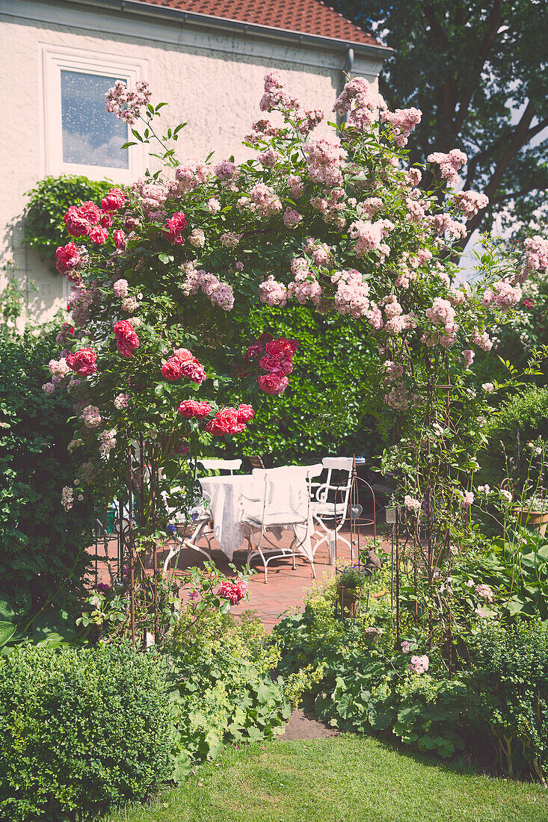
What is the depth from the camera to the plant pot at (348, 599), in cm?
450.4
